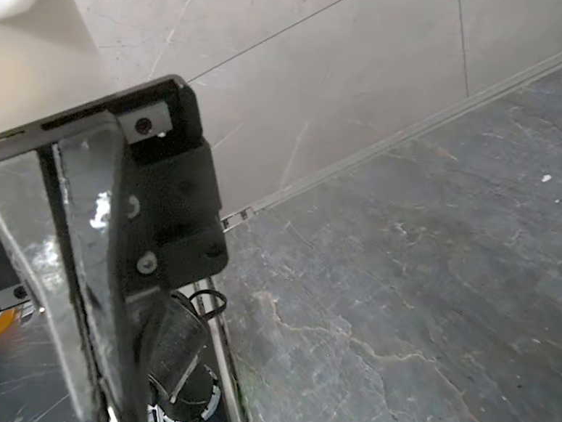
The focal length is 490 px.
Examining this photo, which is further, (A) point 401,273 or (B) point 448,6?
(B) point 448,6

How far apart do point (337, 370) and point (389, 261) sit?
0.137m

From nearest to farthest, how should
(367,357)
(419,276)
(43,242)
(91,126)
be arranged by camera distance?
(43,242)
(91,126)
(367,357)
(419,276)

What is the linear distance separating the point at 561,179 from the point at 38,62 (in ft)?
1.917

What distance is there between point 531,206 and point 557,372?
181mm

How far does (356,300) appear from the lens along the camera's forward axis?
560 millimetres

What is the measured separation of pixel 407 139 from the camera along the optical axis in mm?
726

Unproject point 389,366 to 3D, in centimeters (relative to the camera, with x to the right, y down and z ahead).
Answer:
(9.5, 13.9, 50.0)

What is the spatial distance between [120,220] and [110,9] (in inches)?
21.43

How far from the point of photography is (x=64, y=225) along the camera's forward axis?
4.83 inches

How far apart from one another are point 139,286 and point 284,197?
0.573 metres

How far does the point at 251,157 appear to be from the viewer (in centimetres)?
75.8

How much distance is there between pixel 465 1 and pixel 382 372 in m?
0.489

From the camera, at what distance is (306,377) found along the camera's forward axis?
51.3 centimetres

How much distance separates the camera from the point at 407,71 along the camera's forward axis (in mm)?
760

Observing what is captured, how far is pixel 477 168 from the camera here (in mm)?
647

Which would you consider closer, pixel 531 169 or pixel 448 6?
pixel 531 169

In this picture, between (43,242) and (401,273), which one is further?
(401,273)

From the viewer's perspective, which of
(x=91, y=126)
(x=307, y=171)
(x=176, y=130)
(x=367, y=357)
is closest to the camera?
(x=91, y=126)

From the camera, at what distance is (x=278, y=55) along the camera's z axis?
68.6 cm

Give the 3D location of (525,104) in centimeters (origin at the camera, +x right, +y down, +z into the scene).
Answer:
(28.9, -12.3, 70.1)

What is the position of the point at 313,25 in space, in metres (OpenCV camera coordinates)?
(0.035, -0.229, 0.681)

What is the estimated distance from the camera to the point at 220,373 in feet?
1.763
